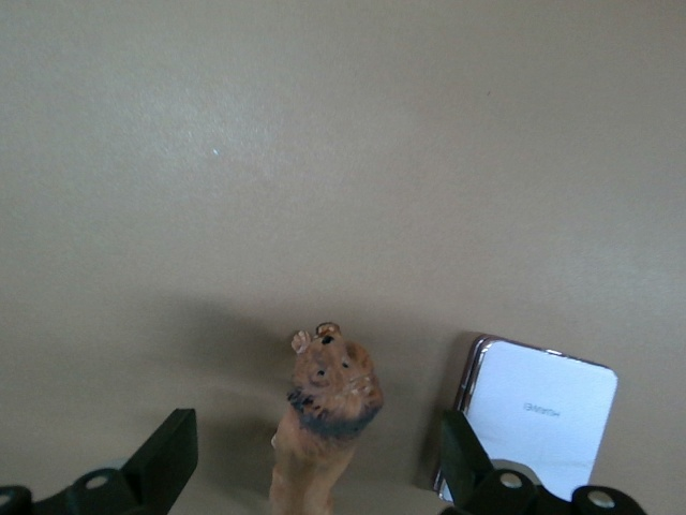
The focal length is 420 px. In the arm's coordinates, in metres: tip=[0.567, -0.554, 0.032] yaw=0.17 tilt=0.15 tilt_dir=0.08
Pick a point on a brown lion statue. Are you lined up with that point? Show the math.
Brown lion statue: pixel (327, 413)
Where the gripper would land: (320, 419)
Gap right in the image ≈ 0.001 m
Gap up in the image ≈ 0.014 m
Image right, in the arm's axes = (cos(yaw), sin(yaw)) = (cos(0.17), sin(0.17)) = (0.986, 0.169)
Image up, in the arm's axes = (-sin(yaw), cos(yaw)) = (-0.169, 0.986)
Move = gap right * image right + gap up * image up = 0.001 * (0.986, 0.169) + 0.014 * (-0.169, 0.986) = (-0.001, 0.014) m
Goal = tip + move = (0.567, -0.554) + (-0.001, 0.014) = (0.566, -0.540) m
Distance to move = sqrt((-0.001)^2 + 0.014^2) = 0.014 m
Lined up (within 0.02 m)? 0.014 < 0.02, so yes
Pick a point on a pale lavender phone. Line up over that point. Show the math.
Pale lavender phone: pixel (536, 413)
Where the gripper would land: (320, 419)
Gap right in the image ≈ 0.107 m
Gap up in the image ≈ -0.018 m
Image right, in the arm's axes = (cos(yaw), sin(yaw)) = (cos(0.17), sin(0.17)) = (0.986, 0.169)
Image up, in the arm's axes = (-sin(yaw), cos(yaw)) = (-0.169, 0.986)
Move = gap right * image right + gap up * image up = 0.107 * (0.986, 0.169) + (-0.018) * (-0.169, 0.986) = (0.109, 0.000) m
Goal = tip + move = (0.567, -0.554) + (0.109, 0.000) = (0.676, -0.554) m
Distance to move = sqrt(0.109^2 + 0.000^2) = 0.109 m
Lined up to begin with (within 0.02 m)? 0.109 >= 0.02, so no
